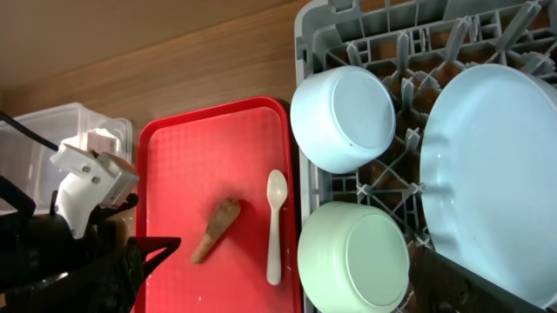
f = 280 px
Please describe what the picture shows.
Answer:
The picture shows a grey dish rack holding pale dishes next to a red tray with a light-coloured spoon and a brown object, with a clear plastic container and part of a black and white gripper at the left, all on a wooden surface.
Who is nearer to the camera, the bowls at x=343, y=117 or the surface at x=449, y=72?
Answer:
bowls at x=343, y=117
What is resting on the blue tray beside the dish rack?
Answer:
The tray beside the dish rack is red rather than blue, and a pale spoon and a brown, tapered object rest on it.
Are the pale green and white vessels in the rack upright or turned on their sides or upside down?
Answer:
Tipped over, with their bases showing
